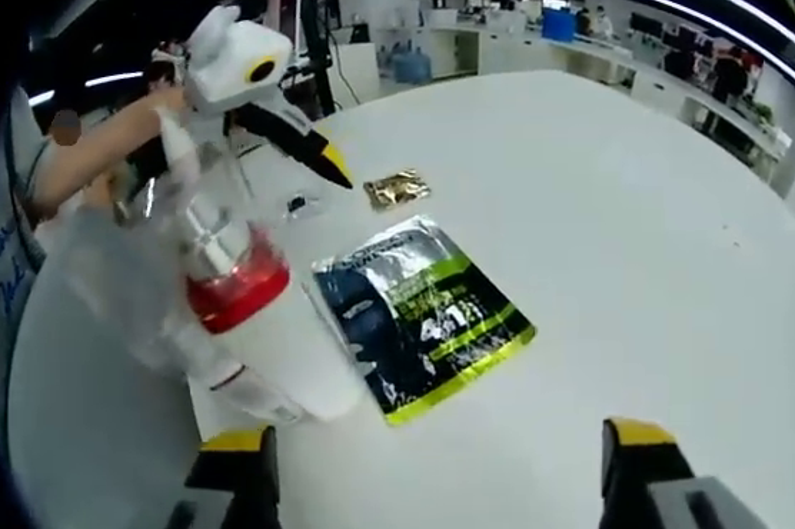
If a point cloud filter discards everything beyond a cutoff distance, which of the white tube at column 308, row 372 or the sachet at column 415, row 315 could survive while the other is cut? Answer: the white tube
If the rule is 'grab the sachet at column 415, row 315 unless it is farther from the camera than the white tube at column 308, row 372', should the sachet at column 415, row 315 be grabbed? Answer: no
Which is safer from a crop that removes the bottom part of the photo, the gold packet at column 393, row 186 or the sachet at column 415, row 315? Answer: the gold packet
